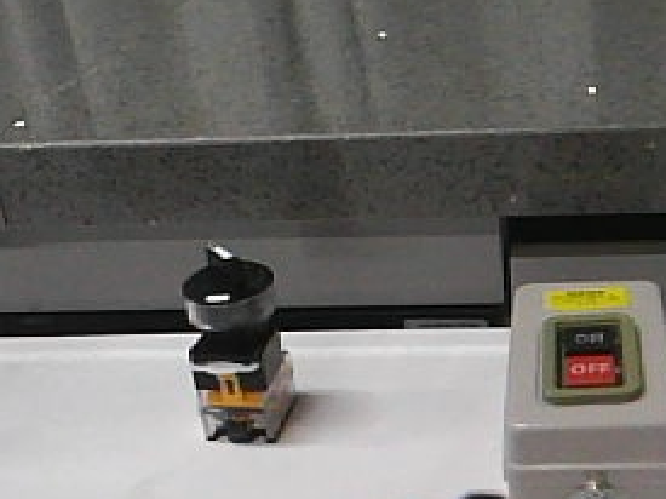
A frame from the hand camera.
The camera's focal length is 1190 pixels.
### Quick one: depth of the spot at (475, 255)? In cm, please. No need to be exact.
53

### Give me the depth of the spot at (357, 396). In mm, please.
497

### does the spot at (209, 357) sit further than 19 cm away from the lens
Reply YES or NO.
YES.

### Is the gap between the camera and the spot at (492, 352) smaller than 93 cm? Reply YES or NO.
YES.

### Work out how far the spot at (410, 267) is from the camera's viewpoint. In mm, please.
539

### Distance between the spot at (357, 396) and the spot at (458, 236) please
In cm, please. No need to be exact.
9

